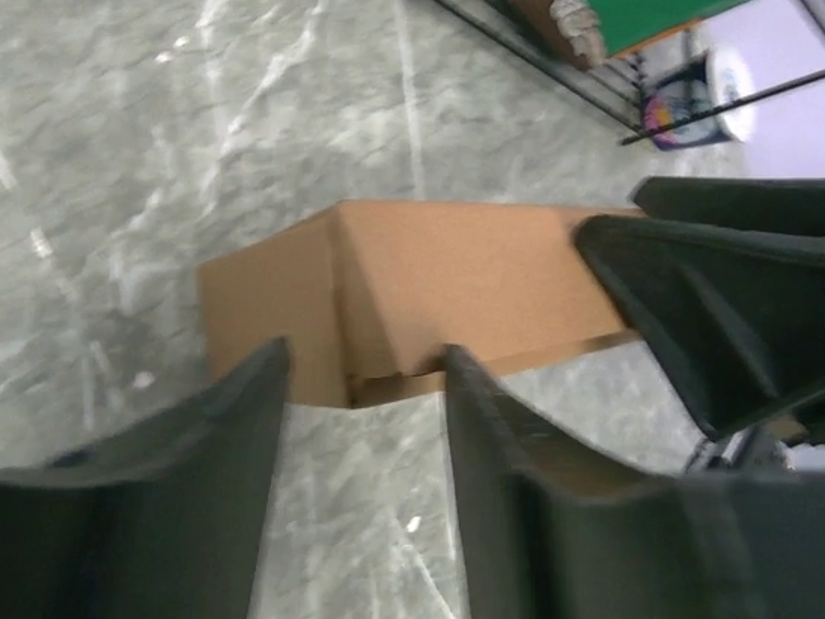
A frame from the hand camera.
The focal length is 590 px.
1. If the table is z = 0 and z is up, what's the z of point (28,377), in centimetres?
0.0 centimetres
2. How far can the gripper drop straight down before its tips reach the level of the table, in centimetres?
9.6 centimetres
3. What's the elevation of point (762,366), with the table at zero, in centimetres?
15.0 centimetres
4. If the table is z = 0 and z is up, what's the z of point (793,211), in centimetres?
14.4 centimetres
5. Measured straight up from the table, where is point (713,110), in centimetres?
6.6 centimetres
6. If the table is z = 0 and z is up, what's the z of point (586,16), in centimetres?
4.9 centimetres
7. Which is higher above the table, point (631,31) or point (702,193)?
point (702,193)
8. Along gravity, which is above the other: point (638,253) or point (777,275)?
point (777,275)
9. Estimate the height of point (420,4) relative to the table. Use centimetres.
0.0 centimetres
